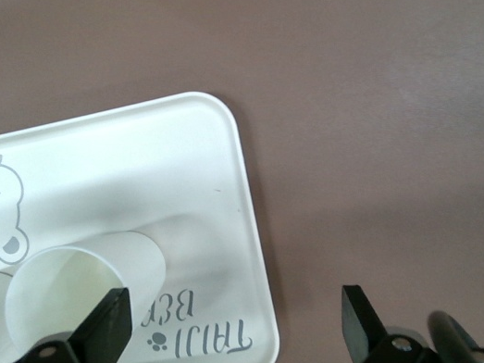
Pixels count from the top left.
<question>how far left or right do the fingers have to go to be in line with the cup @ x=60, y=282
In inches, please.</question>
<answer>left: 5.0</answer>
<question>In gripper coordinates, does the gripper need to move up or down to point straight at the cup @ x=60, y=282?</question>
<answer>down</answer>
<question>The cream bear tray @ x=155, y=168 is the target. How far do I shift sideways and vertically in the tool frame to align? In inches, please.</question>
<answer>left: 2.7 / up: 1.6</answer>
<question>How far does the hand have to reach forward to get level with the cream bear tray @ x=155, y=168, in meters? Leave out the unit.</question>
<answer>0.122</answer>
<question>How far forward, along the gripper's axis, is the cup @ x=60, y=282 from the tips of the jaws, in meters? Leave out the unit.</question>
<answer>0.082</answer>
